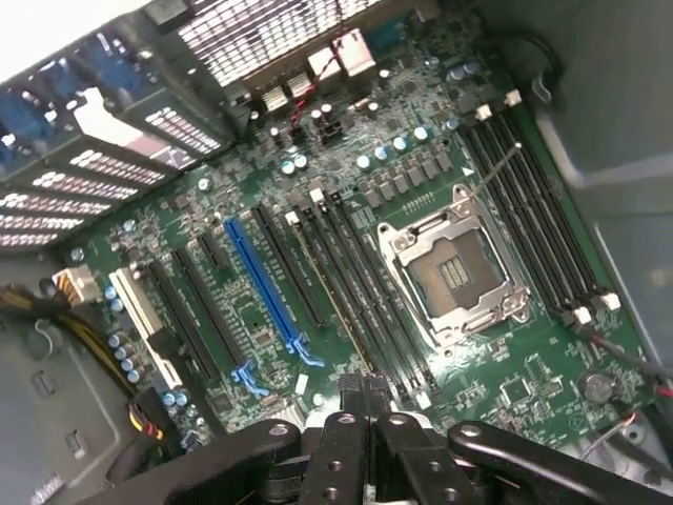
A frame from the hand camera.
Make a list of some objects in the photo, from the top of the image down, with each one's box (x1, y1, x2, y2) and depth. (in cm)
1. green computer motherboard: [62, 11, 649, 447]; 27.6 cm
2. black RAM slot: [484, 118, 586, 300]; 27.1 cm
3. black RAM slot: [474, 123, 574, 306]; 27.4 cm
4. black RAM slot: [462, 128, 563, 311]; 27.1 cm
5. silver CPU socket: [378, 185, 530, 349]; 27.6 cm
6. black RAM slot: [250, 204, 325, 328]; 27.0 cm
7. black RAM slot: [323, 208, 419, 387]; 27.5 cm
8. black RAM slot: [304, 209, 410, 401]; 27.9 cm
9. blue PCIe slot: [224, 218, 325, 367]; 26.8 cm
10. black RAM slot: [197, 231, 230, 270]; 27.1 cm
11. black RAM slot: [172, 247, 247, 368]; 27.3 cm
12. black RAM slot: [147, 261, 220, 380]; 27.6 cm
13. black cable bundle: [0, 284, 137, 398]; 21.6 cm

